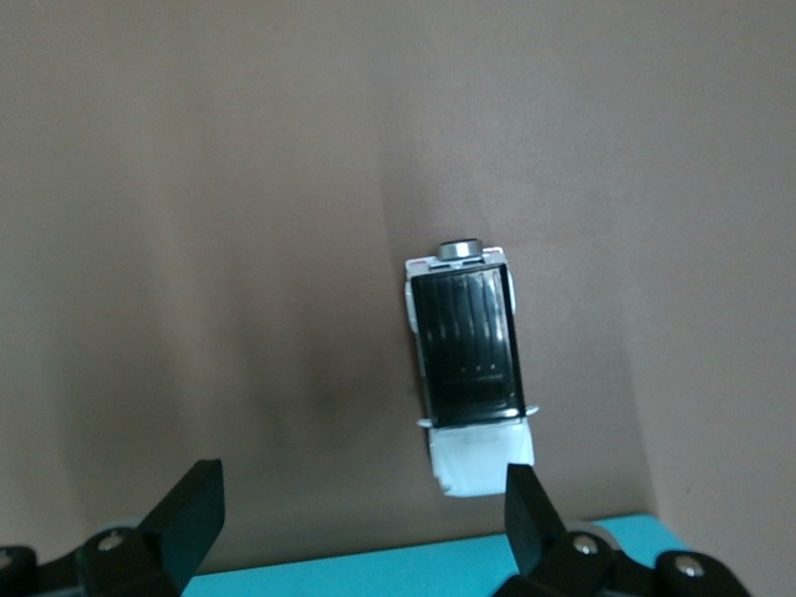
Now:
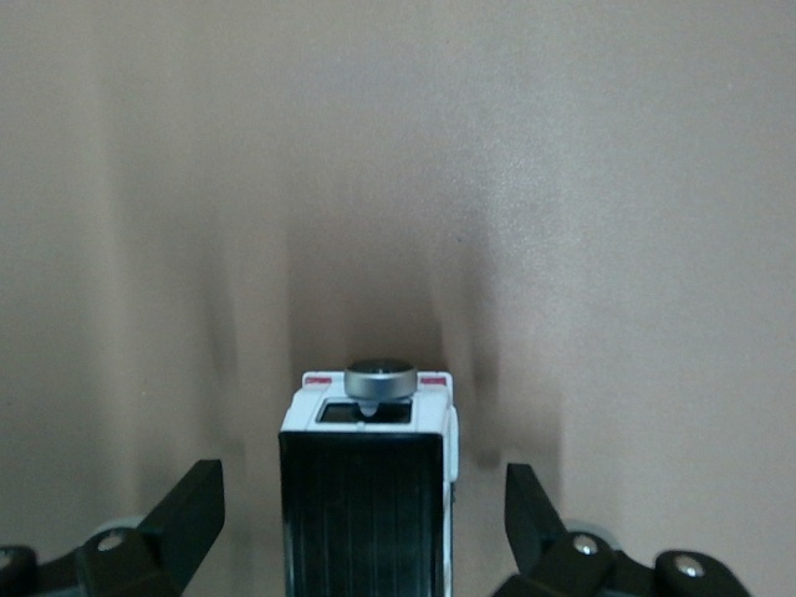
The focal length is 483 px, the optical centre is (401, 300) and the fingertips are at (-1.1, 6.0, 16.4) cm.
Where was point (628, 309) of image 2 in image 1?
[611, 192]
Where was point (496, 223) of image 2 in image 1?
[516, 149]
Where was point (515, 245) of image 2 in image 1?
[530, 162]
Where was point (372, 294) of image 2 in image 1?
[441, 205]
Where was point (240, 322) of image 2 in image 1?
[354, 238]
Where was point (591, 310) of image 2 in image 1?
[586, 197]
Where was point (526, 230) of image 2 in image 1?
[536, 151]
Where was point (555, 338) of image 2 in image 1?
[565, 219]
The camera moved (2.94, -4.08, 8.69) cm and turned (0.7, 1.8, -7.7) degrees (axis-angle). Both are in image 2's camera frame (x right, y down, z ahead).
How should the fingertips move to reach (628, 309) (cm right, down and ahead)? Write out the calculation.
Same point in image 1: (611, 192)
Lens distortion: small
Corrected for the turn = (611, 192) rotated by (-0.7, -1.8, 7.7) degrees = (605, 227)
Shift in y = 227 - 309 = -82 px
Pixels from centre = 227 - 300 = -73 px
Depth = (focal length * move down - pixels from centre * move ahead) / shift = (483 * (-4.08) - (-73) * 8.69) / (-82) = (-1970.64 - (-634.37)) / (-82) = -1336.27 / (-82) = 16.3 cm
Right of the camera = (x - centre x) * depth / focal length = (628 - 401) * 16.3 / 483 = 7.7 cm
Down from the camera = (y - centre y) * depth / focal length = (309 - 300) * 16.3 / 483 = 0.3 cm
Offset = (right, down, depth) - fingertips = (7.7, 0.3, 16.3) - (-1.1, 6.0, 16.4) = (8.8, -5.7, -0.1) cm
Is that point where the fingertips would close? no
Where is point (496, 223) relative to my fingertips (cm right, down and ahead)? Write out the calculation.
Same point in image 1: (516, 149)
Lens distortion: small
Corrected for the turn = (516, 149) rotated by (-0.7, -1.8, 7.7) degrees = (518, 172)
Shift in y = 172 - 223 = -51 px
Pixels from centre = 172 - 300 = -128 px
Depth = (focal length * move down - pixels from centre * move ahead) / shift = (483 * (-4.08) - (-128) * 8.69) / (-51) = (-1970.64 - (-1112.32)) / (-51) = -858.32 / (-51) = 16.8 cm
Right of the camera = (x - centre x) * depth / focal length = (496 - 401) * 16.8 / 483 = 3.3 cm
Down from the camera = (y - centre y) * depth / focal length = (223 - 300) * 16.8 / 483 = -2.7 cm
Offset = (right, down, depth) - fingertips = (3.3, -2.7, 16.8) - (-1.1, 6.0, 16.4) = (4.4, -8.7, 0.4) cm
Is that point where the fingertips would close? no
